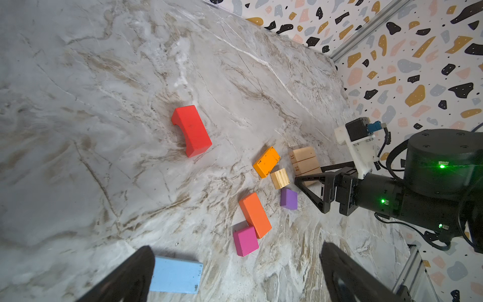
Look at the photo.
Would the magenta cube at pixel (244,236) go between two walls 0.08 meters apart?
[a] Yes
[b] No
[a]
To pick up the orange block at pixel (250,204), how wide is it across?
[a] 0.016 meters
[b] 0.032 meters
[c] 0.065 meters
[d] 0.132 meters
[b]
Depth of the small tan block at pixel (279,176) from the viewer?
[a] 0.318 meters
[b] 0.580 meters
[a]
